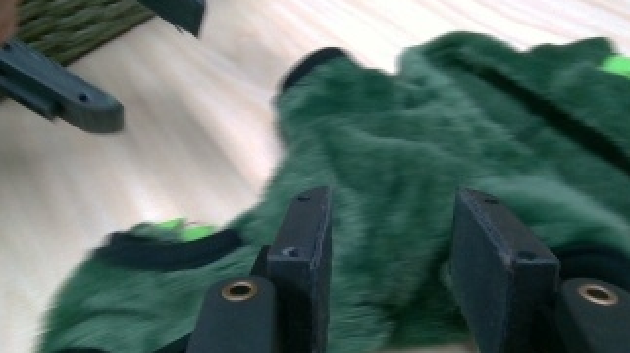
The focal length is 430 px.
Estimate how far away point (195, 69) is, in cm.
27.4
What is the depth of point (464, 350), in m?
0.157
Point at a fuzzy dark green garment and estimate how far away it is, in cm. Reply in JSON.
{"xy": [528, 126], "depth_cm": 17.6}
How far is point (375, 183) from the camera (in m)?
0.153
